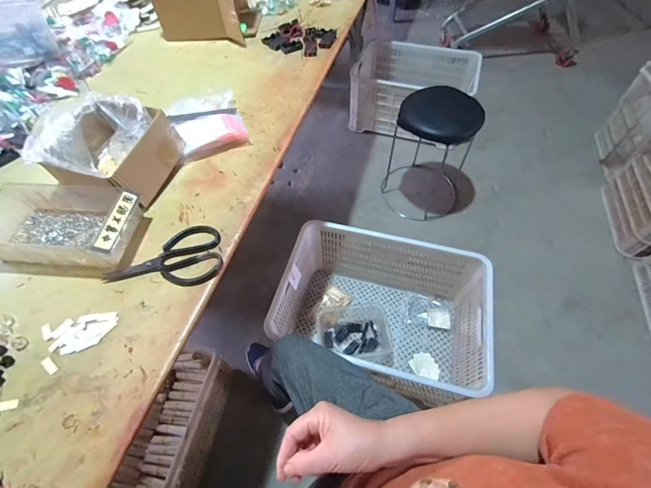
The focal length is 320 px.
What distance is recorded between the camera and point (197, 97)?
2.447ft

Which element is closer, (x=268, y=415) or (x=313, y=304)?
(x=268, y=415)

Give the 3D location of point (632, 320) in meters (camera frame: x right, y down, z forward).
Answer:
(1.146, 0.287, 1.194)

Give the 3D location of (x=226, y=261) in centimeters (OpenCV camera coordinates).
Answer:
(-16.2, 2.9, 51.7)

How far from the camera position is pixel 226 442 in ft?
3.335

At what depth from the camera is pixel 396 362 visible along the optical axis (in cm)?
111.9

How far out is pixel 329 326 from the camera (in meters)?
1.168

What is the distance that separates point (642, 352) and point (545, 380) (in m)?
0.361

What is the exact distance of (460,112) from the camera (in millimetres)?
1176

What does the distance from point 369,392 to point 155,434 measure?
69.6 cm

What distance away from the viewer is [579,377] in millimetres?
1130

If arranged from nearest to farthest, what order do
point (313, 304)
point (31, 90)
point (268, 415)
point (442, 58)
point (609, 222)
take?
1. point (31, 90)
2. point (268, 415)
3. point (313, 304)
4. point (609, 222)
5. point (442, 58)

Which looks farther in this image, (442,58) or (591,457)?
(442,58)

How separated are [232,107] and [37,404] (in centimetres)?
65.1

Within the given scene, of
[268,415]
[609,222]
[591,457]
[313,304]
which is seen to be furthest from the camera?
[609,222]

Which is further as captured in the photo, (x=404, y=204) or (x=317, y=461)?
(x=404, y=204)

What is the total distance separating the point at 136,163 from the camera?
54.8 cm

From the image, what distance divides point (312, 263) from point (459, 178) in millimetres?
877

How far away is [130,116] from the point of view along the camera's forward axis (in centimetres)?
62.0

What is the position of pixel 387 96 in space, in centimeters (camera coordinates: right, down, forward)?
(32.2, -76.7, 162.6)

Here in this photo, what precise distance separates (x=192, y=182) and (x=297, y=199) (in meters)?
0.958

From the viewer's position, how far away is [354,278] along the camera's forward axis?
130.9 cm

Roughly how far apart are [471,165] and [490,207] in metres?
0.274
